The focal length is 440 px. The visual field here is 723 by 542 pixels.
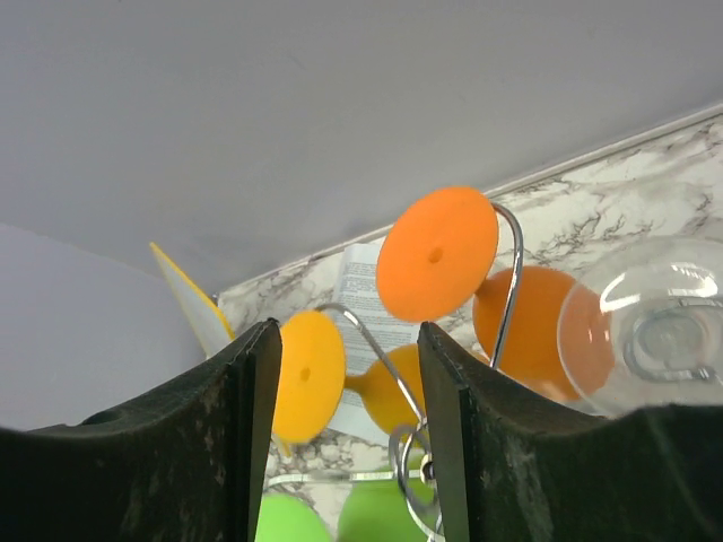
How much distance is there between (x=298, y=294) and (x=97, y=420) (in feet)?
2.525

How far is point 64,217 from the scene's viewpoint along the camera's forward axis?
29.44 inches

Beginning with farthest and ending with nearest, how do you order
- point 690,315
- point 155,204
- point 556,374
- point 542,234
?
1. point 155,204
2. point 542,234
3. point 556,374
4. point 690,315

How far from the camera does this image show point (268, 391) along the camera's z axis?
12.8 centimetres

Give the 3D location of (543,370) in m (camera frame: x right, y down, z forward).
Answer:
(0.108, 0.058, 0.265)

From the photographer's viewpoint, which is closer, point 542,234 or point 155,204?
point 542,234

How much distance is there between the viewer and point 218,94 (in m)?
0.492

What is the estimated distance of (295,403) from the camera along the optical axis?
0.257 m

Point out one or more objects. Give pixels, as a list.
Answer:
- orange wine glass (437, 254)
- clear glass (667, 328)

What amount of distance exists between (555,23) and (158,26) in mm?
374

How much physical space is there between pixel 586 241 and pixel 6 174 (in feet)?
2.630

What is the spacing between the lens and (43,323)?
0.779 meters

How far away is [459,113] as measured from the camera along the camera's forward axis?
51.7 centimetres

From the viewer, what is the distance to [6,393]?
0.713 metres

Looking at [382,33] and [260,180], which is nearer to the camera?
[382,33]

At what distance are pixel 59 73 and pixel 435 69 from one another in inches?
15.74

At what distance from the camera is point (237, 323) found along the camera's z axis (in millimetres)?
930

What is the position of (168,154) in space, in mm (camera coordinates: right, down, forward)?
(-263, -161, 590)
